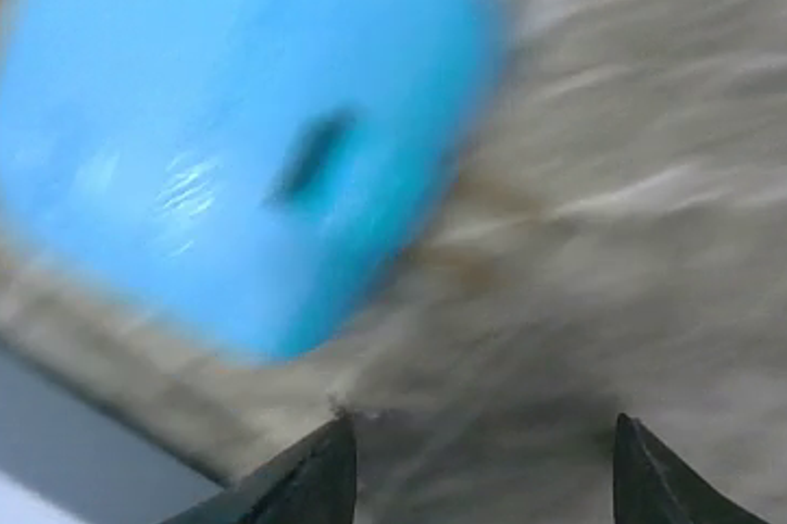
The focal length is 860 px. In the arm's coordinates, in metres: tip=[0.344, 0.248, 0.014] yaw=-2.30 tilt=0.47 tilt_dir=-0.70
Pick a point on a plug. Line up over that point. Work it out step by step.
Plug: at (235, 144)
Where the gripper would land: (479, 436)
Offset right in the picture ≈ -0.030 m
Offset up in the picture ≈ 0.055 m
Picture right, in the arm's axes = (cos(yaw), sin(yaw)) = (cos(-2.30), sin(-2.30)) = (-0.666, -0.746)
Picture up, in the arm's axes = (-sin(yaw), cos(yaw)) = (0.746, -0.666)
Move = offset right × picture right + offset up × picture up = -0.030 × (-0.666, -0.746) + 0.055 × (0.746, -0.666) = (0.061, -0.014) m
Target = tip + move = (0.344, 0.248) + (0.061, -0.014) = (0.405, 0.234) m
Length of the move = √(0.061² + (-0.014)²) = 0.063 m
Lined up already (within 0.02 m)? 0.063 ≥ 0.02, so no
